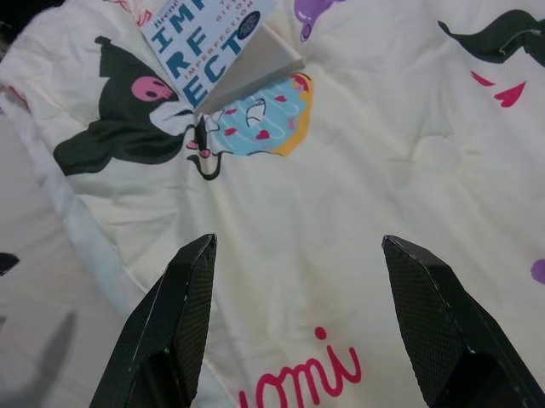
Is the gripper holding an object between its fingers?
No, there is no object held between the gripper's fingers.
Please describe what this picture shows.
Two dark gripper fingers are positioned above a pale fabric printed with cartoon designs and pink lettering, with a white object bearing blue letters resting near the top.
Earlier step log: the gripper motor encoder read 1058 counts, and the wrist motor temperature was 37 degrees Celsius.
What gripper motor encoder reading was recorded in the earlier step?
1058 counts
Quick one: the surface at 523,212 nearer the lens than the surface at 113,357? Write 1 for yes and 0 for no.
0
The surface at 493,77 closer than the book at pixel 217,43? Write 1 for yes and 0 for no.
1
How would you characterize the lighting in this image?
Rather dim, with muted colours
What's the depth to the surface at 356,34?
Around 36.3 cm.
